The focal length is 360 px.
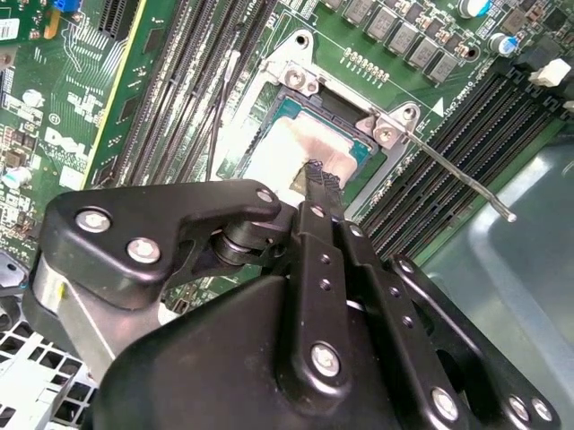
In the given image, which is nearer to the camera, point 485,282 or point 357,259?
point 357,259

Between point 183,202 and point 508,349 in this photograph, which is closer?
point 183,202

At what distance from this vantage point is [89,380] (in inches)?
9.50

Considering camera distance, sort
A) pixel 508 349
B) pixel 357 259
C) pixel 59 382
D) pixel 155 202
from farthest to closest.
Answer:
pixel 59 382 → pixel 508 349 → pixel 357 259 → pixel 155 202

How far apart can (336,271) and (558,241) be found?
109 mm

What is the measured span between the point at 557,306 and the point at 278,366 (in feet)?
0.39

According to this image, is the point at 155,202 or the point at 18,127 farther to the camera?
the point at 18,127

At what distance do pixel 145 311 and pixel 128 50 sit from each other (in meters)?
0.09

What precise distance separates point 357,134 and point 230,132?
0.06 m

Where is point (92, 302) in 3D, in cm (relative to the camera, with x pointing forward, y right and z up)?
(6.6, -3.6, -1.7)

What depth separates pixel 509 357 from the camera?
0.439 feet

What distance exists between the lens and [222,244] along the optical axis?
0.355 ft

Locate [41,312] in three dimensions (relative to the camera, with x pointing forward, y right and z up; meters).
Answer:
(0.074, -0.051, -0.021)

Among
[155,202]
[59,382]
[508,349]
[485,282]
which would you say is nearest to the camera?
[155,202]

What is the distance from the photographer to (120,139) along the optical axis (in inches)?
6.19

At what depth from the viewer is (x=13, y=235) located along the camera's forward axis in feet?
0.67

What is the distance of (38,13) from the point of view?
0.13 metres

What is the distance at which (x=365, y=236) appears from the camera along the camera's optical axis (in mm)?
127

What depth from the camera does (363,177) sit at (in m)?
0.17

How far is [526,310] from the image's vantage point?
0.450ft

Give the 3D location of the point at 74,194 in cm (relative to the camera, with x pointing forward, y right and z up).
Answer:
(7.2, -4.3, 0.4)

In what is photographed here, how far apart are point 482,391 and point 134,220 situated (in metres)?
0.09

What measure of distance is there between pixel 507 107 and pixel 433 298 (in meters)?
0.10
